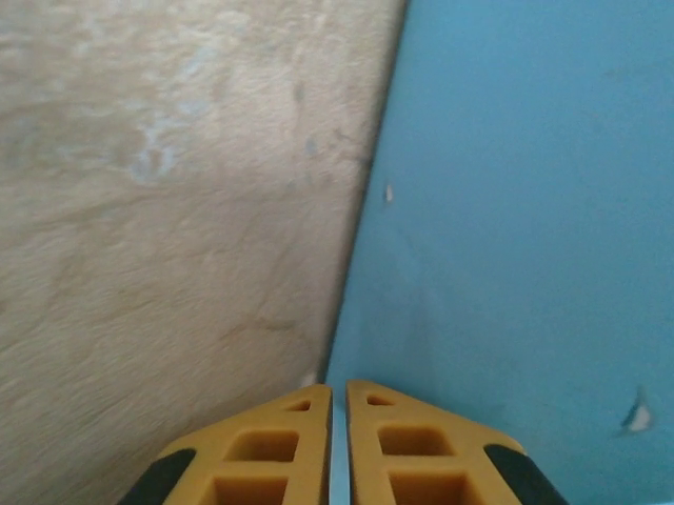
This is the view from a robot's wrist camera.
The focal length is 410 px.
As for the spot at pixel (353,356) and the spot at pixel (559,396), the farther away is the spot at pixel (353,356).
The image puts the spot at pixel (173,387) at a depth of 71 millimeters.
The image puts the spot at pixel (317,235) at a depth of 87 millimeters.
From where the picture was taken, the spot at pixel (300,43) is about 68 millimeters away.
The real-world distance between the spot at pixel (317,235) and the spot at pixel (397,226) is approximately 17 millimeters.
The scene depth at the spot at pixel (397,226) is 86 millimeters.
